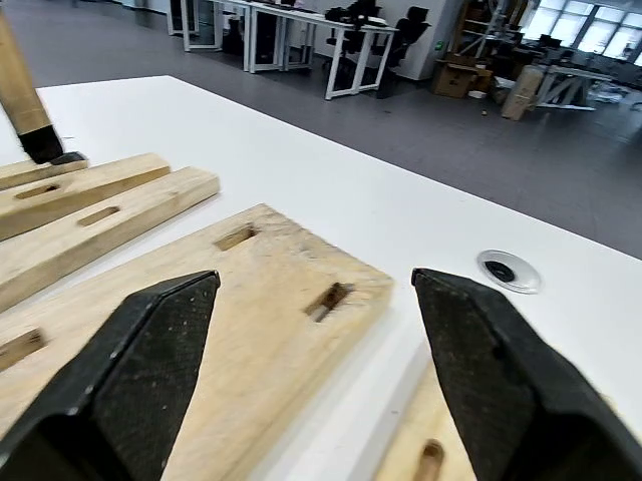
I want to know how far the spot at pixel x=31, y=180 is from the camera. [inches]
approx. 10.9 in

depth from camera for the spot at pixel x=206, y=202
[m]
approx. 0.305 m

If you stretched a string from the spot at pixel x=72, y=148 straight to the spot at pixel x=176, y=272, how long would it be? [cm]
approx. 28.2 cm

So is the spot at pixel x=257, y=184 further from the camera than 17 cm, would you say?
yes

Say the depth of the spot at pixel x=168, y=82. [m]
approx. 0.591 m

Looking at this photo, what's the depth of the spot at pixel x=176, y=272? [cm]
approx. 19.3 cm

